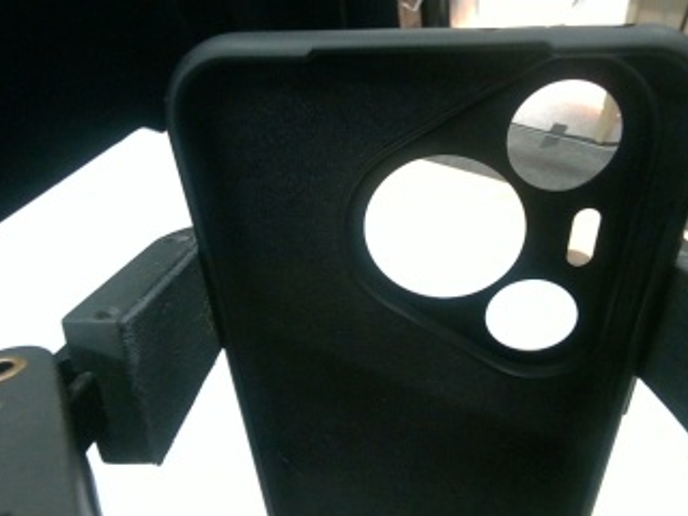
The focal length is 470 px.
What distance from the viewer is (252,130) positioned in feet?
0.238

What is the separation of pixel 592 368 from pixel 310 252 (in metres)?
0.052

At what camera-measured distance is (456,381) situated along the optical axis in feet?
0.272

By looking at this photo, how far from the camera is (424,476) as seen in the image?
9.8 cm

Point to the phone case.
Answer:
(409,323)

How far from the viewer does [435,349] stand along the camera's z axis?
81mm

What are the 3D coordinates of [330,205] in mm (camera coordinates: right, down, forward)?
(-2, -8, 76)

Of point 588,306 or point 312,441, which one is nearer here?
point 588,306

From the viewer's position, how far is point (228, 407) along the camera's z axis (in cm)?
33.8

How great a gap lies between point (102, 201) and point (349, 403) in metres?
0.534

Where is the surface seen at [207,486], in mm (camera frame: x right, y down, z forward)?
(-86, 145, 302)

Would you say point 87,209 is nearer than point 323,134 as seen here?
No

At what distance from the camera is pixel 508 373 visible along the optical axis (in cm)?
8.1

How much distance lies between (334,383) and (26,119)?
120.3cm

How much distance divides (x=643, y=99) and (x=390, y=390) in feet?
0.204

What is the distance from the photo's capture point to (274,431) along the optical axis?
0.311 ft

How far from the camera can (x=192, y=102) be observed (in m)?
0.073
